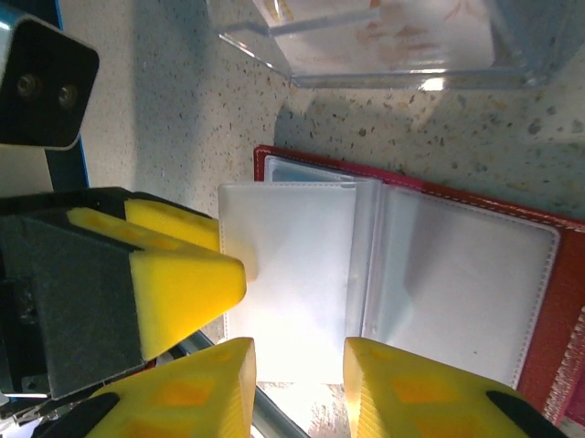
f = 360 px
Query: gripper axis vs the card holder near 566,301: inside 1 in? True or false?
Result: false
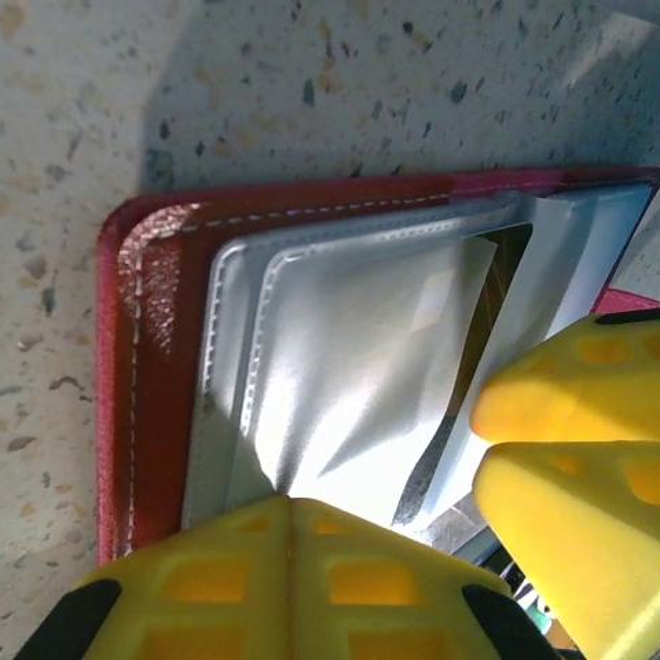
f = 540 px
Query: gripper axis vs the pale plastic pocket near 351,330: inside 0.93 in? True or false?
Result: false
